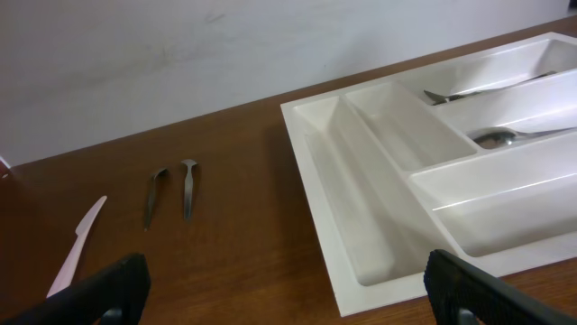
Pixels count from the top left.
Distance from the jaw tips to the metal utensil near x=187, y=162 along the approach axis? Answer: approx. 35.1 cm
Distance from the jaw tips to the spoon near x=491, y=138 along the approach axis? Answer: approx. 25.5 cm
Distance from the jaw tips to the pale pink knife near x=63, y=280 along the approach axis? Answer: approx. 16.5 cm
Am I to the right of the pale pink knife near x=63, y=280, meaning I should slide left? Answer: yes
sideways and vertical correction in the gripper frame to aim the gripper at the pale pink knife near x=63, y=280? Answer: left: 25.6 cm, then down: 19.2 cm
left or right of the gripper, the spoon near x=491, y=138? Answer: right
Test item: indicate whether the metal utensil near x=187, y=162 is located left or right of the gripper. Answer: left
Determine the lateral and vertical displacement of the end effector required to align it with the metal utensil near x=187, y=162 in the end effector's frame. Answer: left: 16.4 cm, then down: 13.2 cm
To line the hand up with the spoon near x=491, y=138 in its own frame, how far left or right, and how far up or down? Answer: right: 24.2 cm, then down: 5.4 cm
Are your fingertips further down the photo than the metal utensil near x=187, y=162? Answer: yes
